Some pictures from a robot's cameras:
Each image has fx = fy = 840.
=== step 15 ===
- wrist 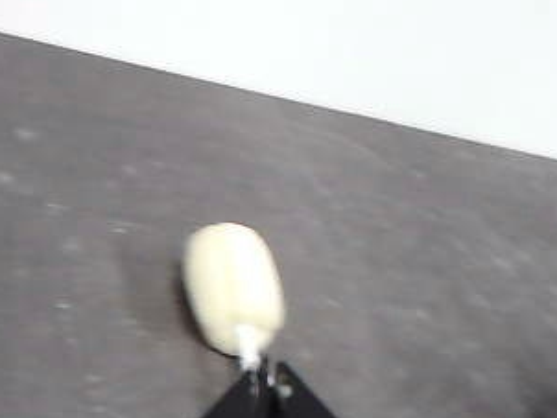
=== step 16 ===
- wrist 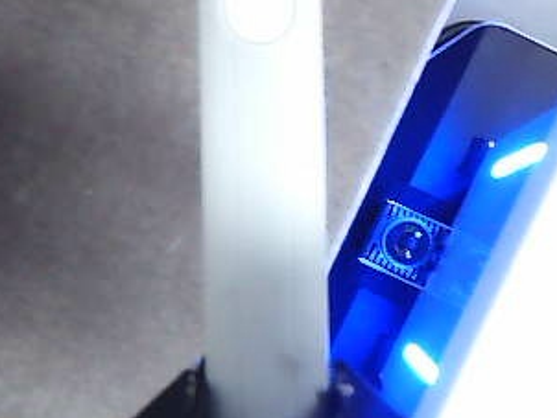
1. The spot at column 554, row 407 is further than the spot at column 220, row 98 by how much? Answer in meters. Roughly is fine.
Around 0.14 m
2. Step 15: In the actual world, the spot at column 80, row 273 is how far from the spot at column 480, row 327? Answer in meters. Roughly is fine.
Around 0.30 m
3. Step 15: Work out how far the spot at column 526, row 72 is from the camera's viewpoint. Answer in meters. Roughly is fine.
Around 0.95 m
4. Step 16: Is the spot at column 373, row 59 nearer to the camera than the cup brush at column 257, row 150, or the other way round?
The cup brush at column 257, row 150
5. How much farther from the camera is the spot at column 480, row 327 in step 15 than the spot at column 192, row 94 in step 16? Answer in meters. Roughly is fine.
0.38 m
